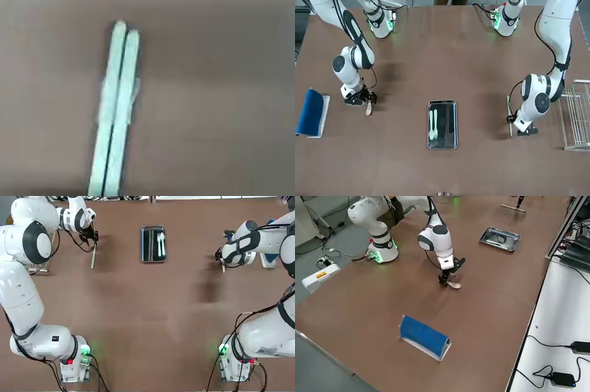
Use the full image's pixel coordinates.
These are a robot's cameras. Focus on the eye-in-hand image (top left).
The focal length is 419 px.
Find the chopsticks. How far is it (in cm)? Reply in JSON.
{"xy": [107, 180], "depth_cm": 17.8}
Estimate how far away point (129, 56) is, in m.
0.17
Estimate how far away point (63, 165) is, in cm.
18.0
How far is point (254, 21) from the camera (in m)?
0.16
